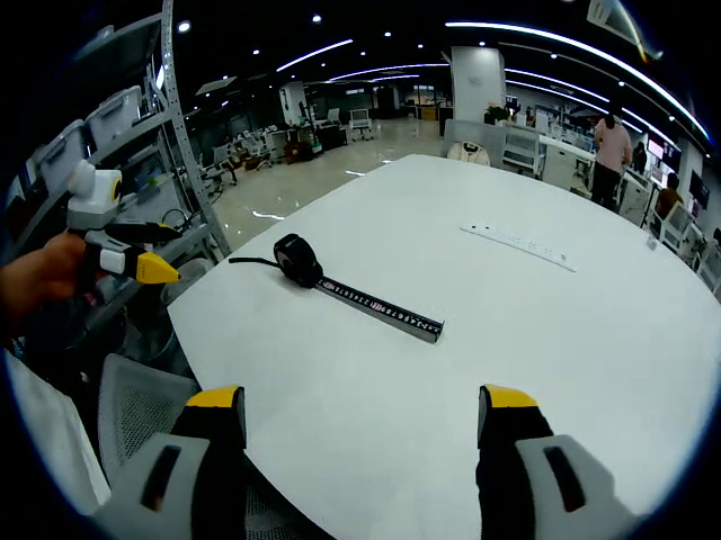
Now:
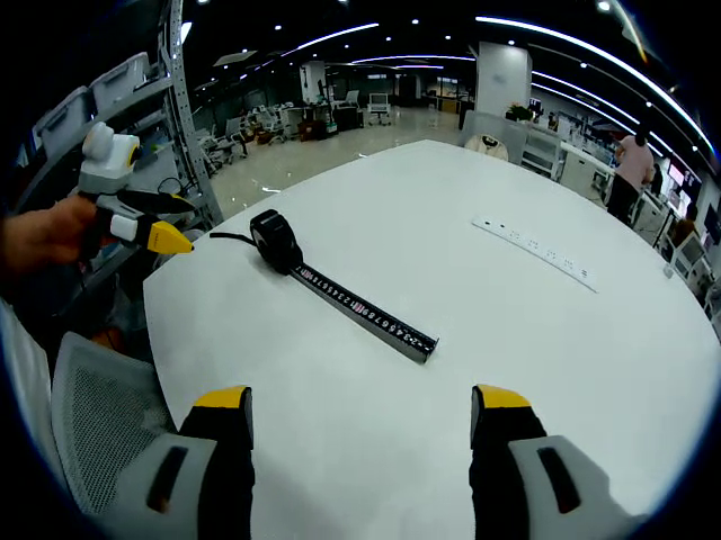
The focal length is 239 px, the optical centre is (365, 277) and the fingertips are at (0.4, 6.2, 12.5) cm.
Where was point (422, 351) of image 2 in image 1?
[432, 333]
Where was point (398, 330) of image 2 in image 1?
[411, 319]
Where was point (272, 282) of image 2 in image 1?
[298, 296]
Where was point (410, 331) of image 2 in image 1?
[421, 319]
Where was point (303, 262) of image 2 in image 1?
[324, 276]
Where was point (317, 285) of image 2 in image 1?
[339, 293]
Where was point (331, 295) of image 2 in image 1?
[353, 299]
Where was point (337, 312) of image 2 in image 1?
[359, 312]
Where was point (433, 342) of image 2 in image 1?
[440, 325]
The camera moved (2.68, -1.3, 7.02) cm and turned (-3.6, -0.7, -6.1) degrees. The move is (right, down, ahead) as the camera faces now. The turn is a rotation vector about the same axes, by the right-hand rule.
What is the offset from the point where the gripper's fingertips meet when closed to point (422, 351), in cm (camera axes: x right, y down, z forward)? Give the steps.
In image 1: (432, 333)
Lens distortion: small
Corrected for the turn = (432, 333) rotated by (3.6, 0.7, 6.1) degrees = (429, 324)
Shift in y = 324 − 351 = -27 px
Pixels from centre = 324 − 277 = 47 px
Depth = (focal length × move down − pixels from centre × move ahead) / shift = (239 × (-1.3) − 47 × 7.02) / (-27) = (-310.7 − 329.94) / (-27) = -640.64 / (-27) = 23.7 cm
Right of the camera ≈ 6.0 cm
Down from the camera ≈ 7.9 cm
Offset = (right, down, depth) − fingertips = (6.0, 7.9, 23.7) − (0.4, 6.2, 12.5) = (5.6, 1.7, 11.2) cm
Is that point where the fingertips would close? no
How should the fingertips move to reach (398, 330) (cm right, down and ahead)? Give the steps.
In image 1: (411, 319)
Lens distortion: small
Corrected for the turn = (411, 319) rotated by (3.6, 0.7, 6.1) degrees = (410, 309)
Shift in y = 309 − 330 = -21 px
Pixels from centre = 309 − 277 = 32 px
Depth = (focal length × move down − pixels from centre × move ahead) / shift = (239 × (-1.3) − 32 × 7.02) / (-21) = (-310.7 − 224.64) / (-21) = -535.34 / (-21) = 25.5 cm
Right of the camera ≈ 3.6 cm
Down from the camera ≈ 5.8 cm
Offset = (right, down, depth) − fingertips = (3.6, 5.8, 25.5) − (0.4, 6.2, 12.5) = (3.2, -0.4, 13.0) cm
Is that point where the fingertips would close? no
